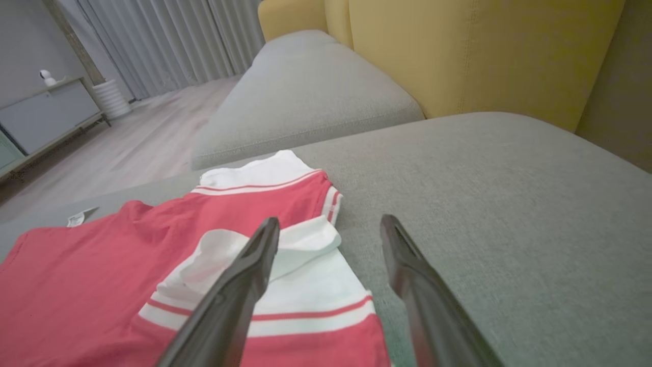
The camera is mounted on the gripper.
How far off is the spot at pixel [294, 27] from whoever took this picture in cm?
231.6 centimeters
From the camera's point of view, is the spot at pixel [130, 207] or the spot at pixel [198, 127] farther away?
the spot at pixel [198, 127]
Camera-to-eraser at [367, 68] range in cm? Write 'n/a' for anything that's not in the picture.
n/a
